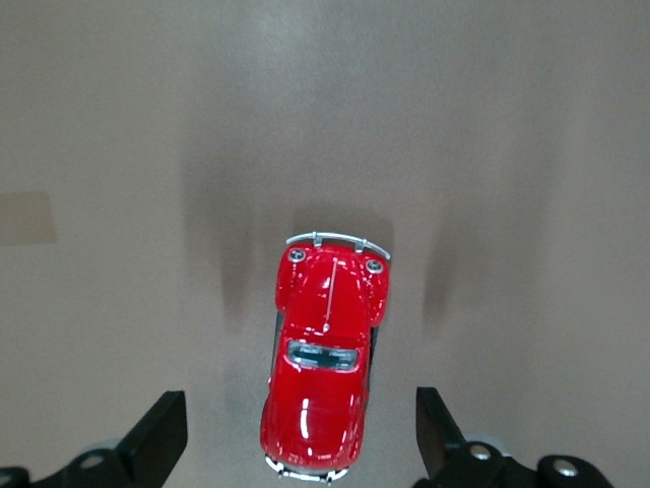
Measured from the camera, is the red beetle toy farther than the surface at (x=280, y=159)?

No

